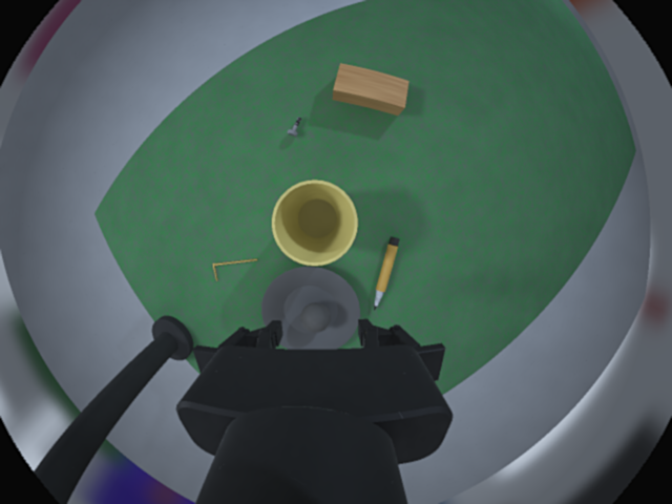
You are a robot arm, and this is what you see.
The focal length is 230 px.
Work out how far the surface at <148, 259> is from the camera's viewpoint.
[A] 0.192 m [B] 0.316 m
[B]
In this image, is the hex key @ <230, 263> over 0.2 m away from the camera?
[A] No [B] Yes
[B]
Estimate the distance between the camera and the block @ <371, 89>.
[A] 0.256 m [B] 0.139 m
[A]
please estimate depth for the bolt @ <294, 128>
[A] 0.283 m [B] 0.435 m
[A]
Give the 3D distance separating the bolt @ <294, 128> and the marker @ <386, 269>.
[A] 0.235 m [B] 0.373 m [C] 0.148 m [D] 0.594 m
[A]
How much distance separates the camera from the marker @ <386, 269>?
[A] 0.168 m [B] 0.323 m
[B]
